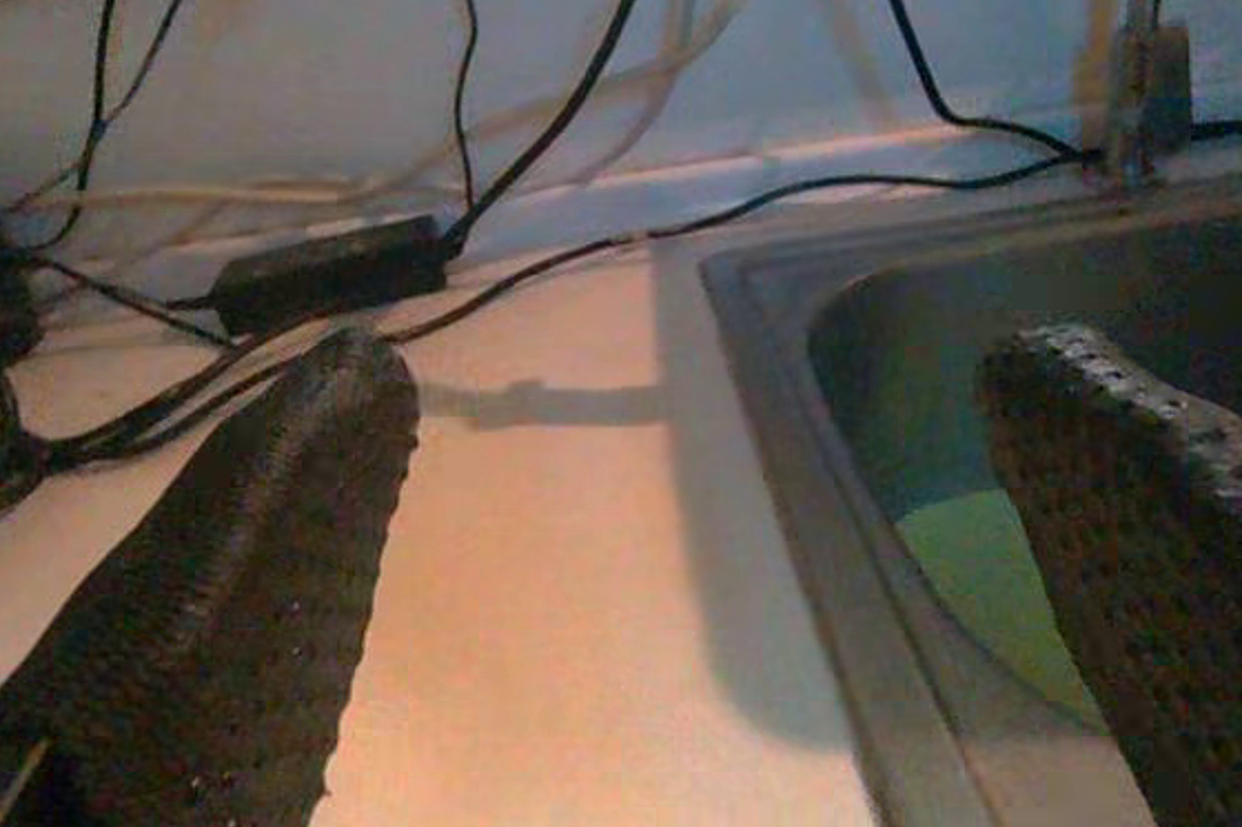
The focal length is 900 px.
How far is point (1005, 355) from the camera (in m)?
0.095
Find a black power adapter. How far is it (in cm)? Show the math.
Pixel: (327, 269)
Edge pixels: (198, 306), (442, 247)
Apparent span = sqrt((442 - 198)^2 + (306 - 247)^2) = 251 px
Real span ≈ 14.5 cm
Distance = focal length * real span / apparent span = 900 * 14.5 / 251 = 52.0 cm
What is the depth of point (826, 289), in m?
0.463
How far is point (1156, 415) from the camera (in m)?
0.075
